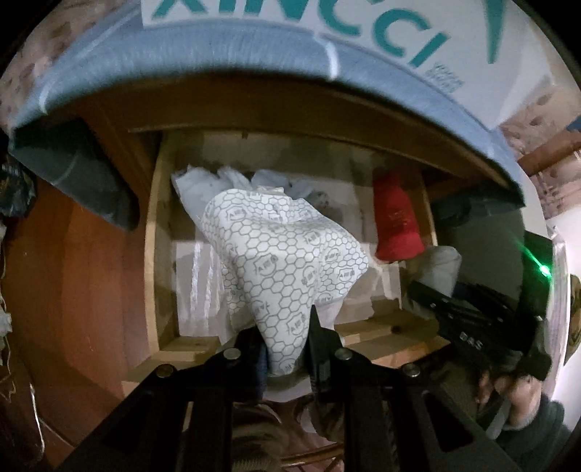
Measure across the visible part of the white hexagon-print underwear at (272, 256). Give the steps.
True size ≈ 8.2 cm
Edges: (230, 318), (309, 204)
Size in pixels = √((309 − 230)² + (318 − 204)²) = 139 px
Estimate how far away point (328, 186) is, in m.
0.328
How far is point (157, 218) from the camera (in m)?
0.198
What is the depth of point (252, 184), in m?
0.269
